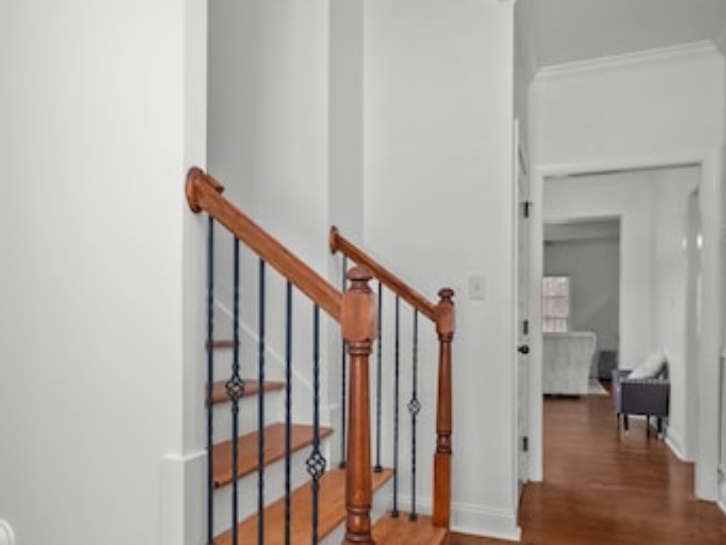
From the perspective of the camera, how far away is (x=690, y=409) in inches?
178

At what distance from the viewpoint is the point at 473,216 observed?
3.05 meters

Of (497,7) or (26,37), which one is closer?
(26,37)

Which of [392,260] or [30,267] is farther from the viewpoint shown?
[392,260]

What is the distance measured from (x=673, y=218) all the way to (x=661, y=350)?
1.35 metres

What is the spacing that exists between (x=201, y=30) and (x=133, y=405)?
1.04m

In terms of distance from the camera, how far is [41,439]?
1.72 meters

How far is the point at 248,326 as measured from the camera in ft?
8.41

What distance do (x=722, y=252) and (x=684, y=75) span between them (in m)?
1.02

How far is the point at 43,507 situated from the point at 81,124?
1132 millimetres

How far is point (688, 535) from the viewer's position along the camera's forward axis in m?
3.01

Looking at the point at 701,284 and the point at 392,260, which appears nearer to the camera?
the point at 392,260

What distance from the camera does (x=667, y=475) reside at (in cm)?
415

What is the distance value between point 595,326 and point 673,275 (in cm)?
536

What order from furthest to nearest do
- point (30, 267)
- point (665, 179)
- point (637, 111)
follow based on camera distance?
1. point (665, 179)
2. point (637, 111)
3. point (30, 267)

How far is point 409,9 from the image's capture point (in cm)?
318

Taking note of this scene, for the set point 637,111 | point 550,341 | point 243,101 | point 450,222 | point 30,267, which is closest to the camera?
point 30,267

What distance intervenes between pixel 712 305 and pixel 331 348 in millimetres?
2426

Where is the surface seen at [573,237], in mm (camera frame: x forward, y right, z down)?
(10473, 3315, -519)

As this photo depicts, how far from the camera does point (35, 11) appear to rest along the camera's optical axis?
1.83 metres

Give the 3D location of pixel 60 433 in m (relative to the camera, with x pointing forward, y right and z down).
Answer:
(1.70, -0.89, 0.47)

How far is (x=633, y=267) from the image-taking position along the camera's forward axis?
7.89 meters

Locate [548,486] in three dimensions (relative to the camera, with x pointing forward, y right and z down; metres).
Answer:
(3.77, 1.09, 1.29)
